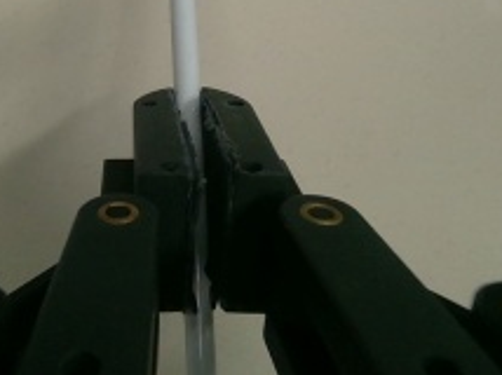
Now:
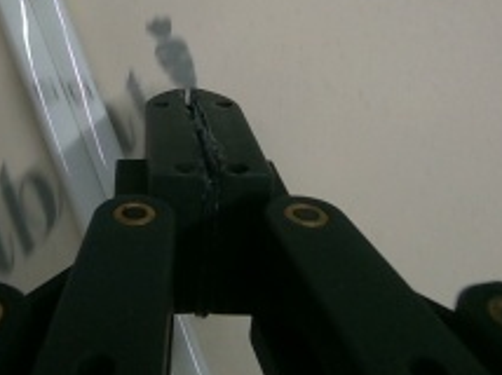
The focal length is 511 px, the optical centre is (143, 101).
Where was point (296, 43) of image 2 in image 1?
out of view
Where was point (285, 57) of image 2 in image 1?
out of view
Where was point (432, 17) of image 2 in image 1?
out of view
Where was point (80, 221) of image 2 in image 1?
out of view
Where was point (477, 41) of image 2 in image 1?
out of view
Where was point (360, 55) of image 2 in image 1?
out of view
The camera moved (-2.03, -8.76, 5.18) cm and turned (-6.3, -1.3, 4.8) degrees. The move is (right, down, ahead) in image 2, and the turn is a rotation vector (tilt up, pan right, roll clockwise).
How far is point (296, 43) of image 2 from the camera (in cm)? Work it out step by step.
Match in image 1: out of view, so can't triangulate
Depth: about 13.3 cm
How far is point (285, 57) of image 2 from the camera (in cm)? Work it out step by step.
Match in image 1: out of view, so can't triangulate
Depth: about 13.2 cm
